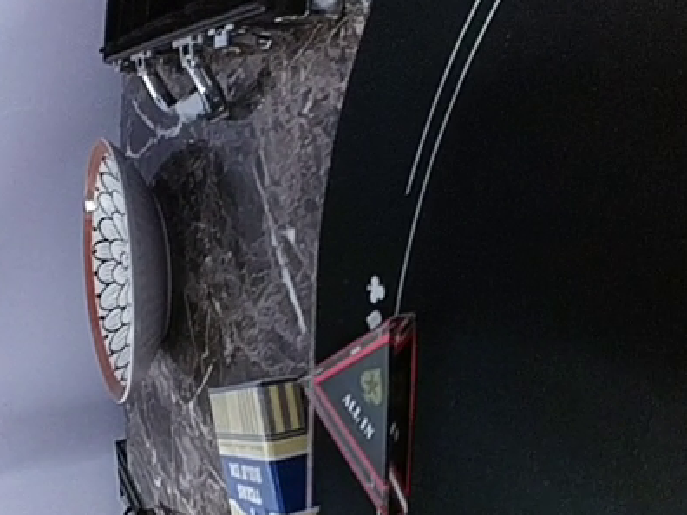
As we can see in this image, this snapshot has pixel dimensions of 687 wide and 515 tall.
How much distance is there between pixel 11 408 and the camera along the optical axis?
57.9 centimetres

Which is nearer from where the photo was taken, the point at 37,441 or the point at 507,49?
the point at 507,49

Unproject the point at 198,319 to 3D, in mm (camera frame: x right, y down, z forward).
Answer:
(-90, 38, 360)

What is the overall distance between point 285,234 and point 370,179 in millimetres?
69

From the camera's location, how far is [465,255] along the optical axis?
16.1 cm

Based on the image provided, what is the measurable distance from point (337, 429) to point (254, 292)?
10.1 cm

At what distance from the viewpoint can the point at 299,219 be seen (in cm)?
24.4

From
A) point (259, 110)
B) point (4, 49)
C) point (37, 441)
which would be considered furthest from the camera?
point (37, 441)

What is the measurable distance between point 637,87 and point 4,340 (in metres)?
0.63

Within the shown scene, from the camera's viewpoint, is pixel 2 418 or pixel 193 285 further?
pixel 2 418

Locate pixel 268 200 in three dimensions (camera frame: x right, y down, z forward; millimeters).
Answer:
(-34, -26, 267)

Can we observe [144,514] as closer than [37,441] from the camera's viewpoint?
Yes

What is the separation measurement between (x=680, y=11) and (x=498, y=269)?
0.258 ft

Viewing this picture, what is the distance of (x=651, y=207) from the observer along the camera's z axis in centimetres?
11.3

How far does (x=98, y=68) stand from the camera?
544 mm

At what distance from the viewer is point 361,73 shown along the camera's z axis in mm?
196

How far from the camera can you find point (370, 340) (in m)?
0.19

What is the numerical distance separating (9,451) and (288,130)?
1.874ft

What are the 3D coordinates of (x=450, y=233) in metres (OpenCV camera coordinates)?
(0.030, -0.007, 0.166)

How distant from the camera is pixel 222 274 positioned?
1.048 ft

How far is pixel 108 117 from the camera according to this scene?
564 millimetres

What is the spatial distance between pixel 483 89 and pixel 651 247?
6.3 centimetres

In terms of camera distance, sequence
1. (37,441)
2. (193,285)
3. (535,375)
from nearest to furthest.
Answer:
(535,375), (193,285), (37,441)
